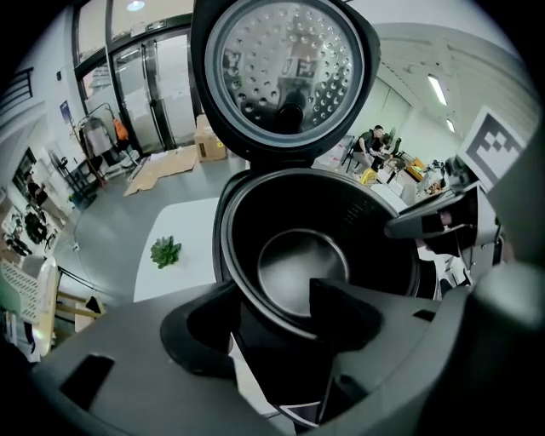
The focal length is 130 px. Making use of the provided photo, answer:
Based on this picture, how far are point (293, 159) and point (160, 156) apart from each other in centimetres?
324.3

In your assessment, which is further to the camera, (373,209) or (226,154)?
(226,154)

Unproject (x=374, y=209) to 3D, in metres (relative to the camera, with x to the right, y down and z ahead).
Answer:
(0.130, -0.010, 0.141)

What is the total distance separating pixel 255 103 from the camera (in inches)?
5.47

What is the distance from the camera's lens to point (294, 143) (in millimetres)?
201

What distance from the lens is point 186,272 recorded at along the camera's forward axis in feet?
0.763

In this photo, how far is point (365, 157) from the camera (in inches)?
86.91

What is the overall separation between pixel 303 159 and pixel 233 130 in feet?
0.444

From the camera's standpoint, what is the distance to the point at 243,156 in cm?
18.6

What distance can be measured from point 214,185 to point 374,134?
3239 millimetres

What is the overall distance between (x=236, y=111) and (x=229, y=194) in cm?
11.3

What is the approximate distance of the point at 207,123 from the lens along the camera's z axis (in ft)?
5.576

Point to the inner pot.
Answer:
(302, 266)

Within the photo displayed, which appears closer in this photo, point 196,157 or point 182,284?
point 182,284

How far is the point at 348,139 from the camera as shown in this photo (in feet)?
7.989

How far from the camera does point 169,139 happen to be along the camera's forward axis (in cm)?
202.4

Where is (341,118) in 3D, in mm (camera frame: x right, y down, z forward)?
(123, -177, 180)

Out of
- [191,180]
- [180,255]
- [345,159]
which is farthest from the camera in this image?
[345,159]
